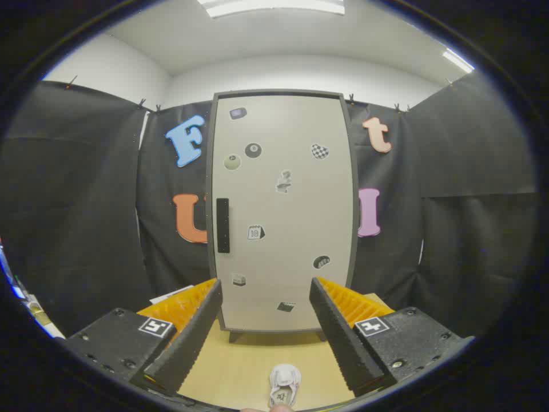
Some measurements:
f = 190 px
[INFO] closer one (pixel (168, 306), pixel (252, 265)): pixel (168, 306)
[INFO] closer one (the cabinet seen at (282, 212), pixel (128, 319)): pixel (128, 319)
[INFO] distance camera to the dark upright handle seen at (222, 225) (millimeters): 421
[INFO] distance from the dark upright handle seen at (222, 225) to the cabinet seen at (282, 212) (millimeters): 145
